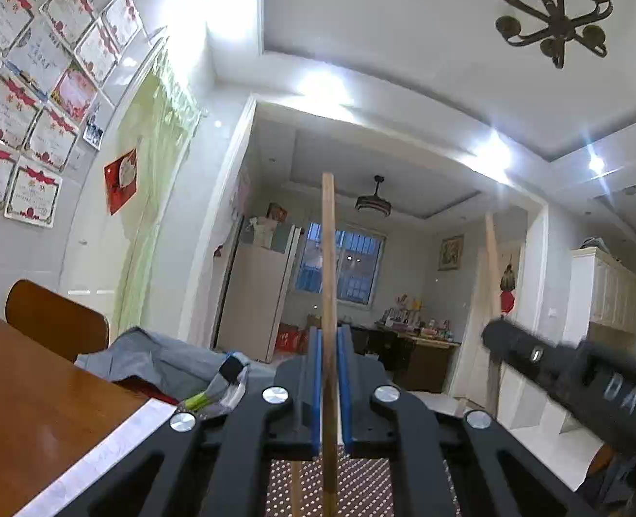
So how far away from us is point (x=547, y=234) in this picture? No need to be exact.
8 feet

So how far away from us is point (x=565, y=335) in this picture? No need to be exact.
7 feet

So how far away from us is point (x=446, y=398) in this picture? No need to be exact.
10 feet

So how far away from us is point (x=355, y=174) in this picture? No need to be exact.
12 feet

